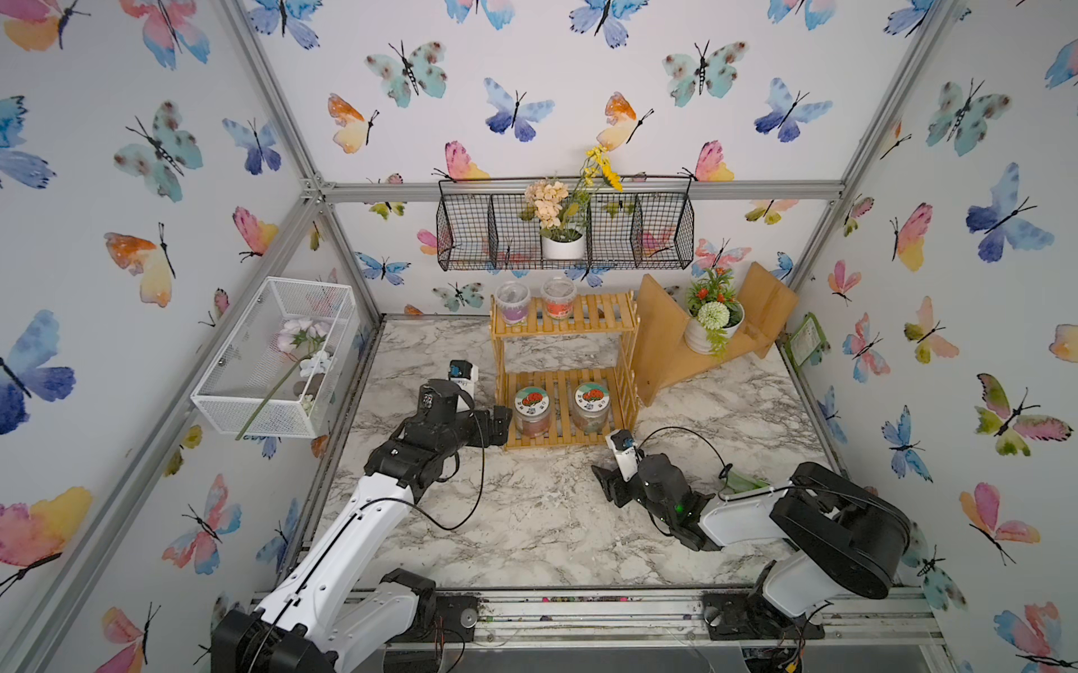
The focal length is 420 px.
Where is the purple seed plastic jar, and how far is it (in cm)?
(513, 296), 80.1 cm
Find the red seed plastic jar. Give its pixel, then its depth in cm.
(559, 293), 80.5 cm
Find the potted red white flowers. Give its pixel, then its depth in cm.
(716, 317), 92.1 cm
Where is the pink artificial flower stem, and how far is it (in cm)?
(300, 338), 76.2 cm
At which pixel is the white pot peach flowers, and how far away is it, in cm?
(562, 239), 94.5 cm
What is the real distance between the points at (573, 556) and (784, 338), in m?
0.87
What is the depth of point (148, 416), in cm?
56.3
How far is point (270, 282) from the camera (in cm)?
75.2
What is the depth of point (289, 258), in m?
0.83
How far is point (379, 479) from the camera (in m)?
0.53
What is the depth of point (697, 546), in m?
0.66
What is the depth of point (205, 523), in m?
0.68
